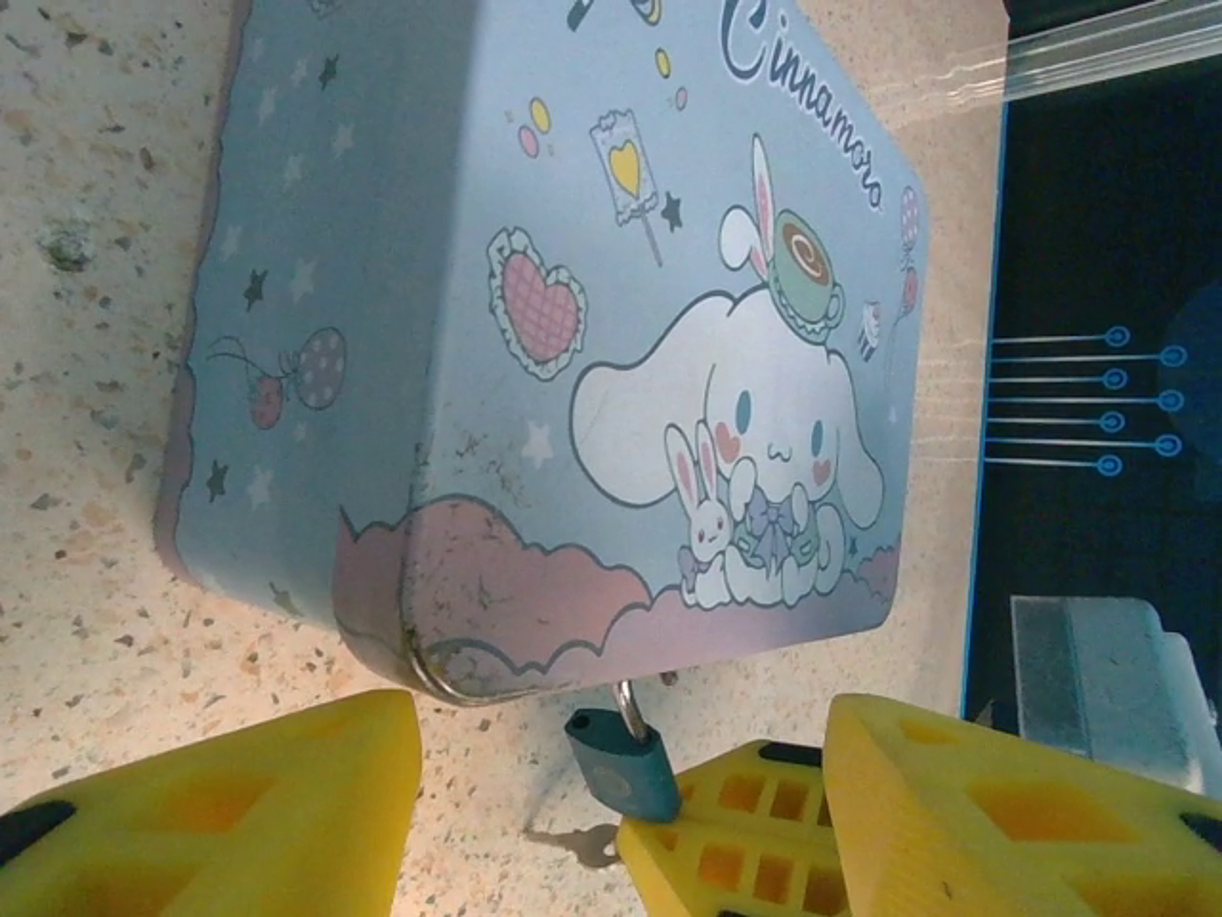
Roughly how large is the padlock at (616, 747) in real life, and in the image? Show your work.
Real size: about 3.0 cm
Opposite edges: (597, 708), (653, 819)
Apparent size = sqrt((653 - 597)^2 + (819 - 708)^2) = 124 px
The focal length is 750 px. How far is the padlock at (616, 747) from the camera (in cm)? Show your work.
Depth = focal length * real size / apparent size = 750 * 3.0 / 124 = 18.1 cm
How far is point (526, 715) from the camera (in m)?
0.203
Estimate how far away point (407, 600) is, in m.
0.080
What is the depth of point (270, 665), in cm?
14.5
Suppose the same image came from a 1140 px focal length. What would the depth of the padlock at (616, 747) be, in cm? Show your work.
Depth = focal length * real size / apparent size = 1140 * 3.0 / 124 = 27.6 cm
